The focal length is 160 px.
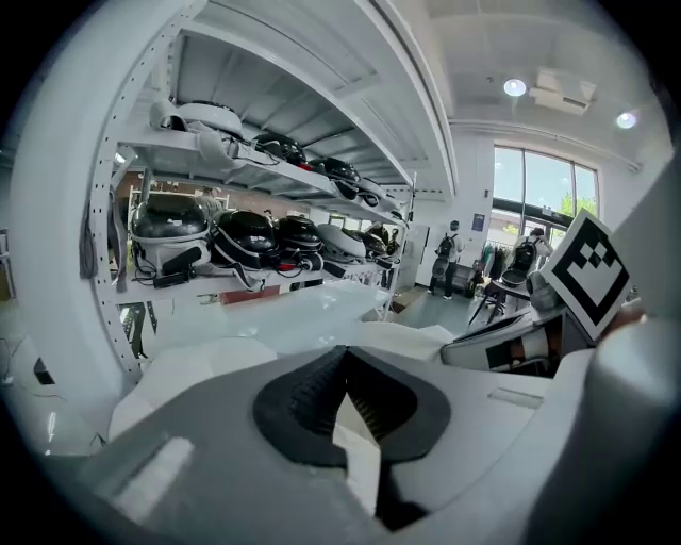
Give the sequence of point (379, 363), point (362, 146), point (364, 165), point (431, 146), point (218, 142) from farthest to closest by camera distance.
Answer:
point (431, 146), point (364, 165), point (362, 146), point (218, 142), point (379, 363)

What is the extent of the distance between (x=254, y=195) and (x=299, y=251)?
582mm

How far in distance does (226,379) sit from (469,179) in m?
5.026

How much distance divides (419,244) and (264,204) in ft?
14.491

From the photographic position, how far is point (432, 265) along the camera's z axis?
145.83 inches

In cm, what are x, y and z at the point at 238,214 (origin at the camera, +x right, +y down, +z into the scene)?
(-45.7, -24.8, 61.4)

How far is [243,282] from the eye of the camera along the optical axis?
1.481ft

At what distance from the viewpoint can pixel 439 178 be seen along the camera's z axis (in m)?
2.435

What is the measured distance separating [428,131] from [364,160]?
1086mm

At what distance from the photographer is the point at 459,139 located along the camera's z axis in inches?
118.48

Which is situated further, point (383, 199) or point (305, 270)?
point (383, 199)

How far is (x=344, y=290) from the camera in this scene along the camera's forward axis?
165.5cm

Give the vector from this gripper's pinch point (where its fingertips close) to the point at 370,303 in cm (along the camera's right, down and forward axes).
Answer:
(24.2, 24.5, 130.6)

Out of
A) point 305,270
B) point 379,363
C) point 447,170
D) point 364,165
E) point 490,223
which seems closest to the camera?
point 379,363

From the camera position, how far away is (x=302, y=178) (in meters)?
0.566

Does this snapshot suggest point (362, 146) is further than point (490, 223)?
No

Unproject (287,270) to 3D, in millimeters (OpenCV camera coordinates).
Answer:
(-229, 1, 648)

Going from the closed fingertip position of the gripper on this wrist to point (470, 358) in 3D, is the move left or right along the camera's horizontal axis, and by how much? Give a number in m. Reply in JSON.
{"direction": "right", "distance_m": 0.101}

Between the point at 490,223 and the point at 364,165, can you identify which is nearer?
the point at 364,165

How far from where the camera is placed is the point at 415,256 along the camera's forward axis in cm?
385.0

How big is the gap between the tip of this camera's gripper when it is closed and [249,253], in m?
0.563

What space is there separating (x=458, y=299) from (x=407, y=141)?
3256 mm

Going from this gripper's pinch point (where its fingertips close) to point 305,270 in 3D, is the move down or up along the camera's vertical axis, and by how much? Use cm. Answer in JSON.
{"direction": "up", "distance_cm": 5.3}

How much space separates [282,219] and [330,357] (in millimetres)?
928

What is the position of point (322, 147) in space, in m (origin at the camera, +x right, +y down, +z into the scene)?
(-0.151, -0.928, 1.030)

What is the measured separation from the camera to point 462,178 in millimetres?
3195

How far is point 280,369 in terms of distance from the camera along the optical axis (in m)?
0.073
